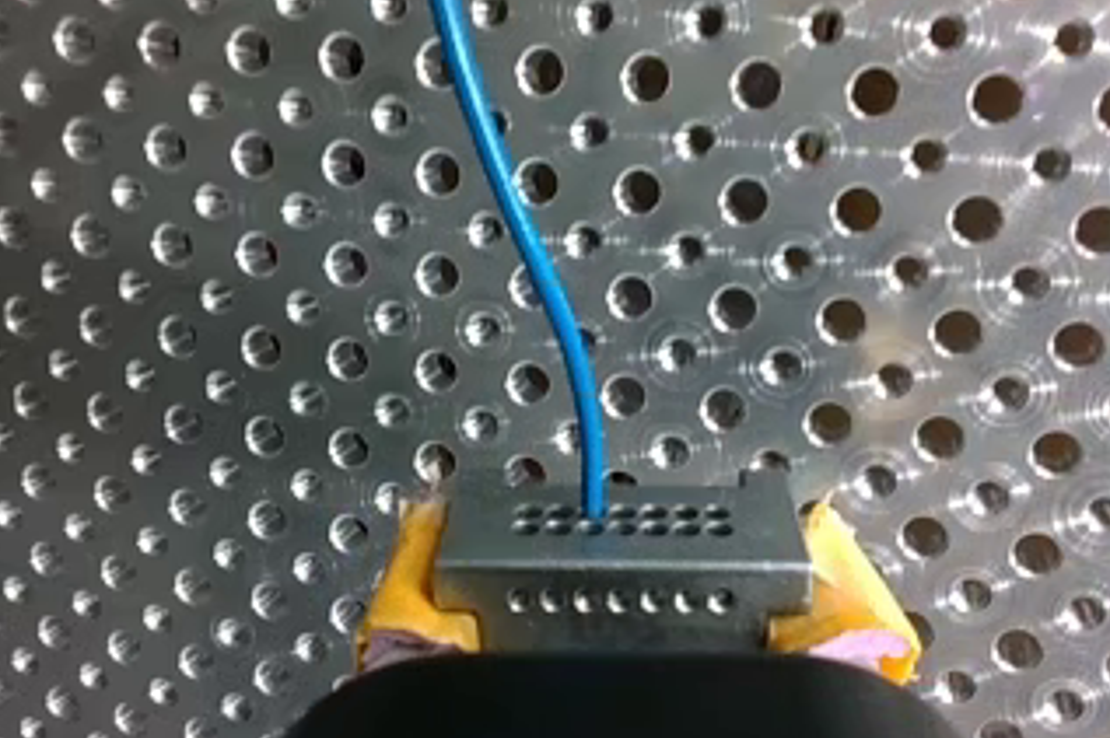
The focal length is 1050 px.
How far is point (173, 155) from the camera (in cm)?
22.2
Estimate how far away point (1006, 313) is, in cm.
18.8
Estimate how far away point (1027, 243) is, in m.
0.184
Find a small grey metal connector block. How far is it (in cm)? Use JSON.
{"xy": [670, 578], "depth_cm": 11.6}
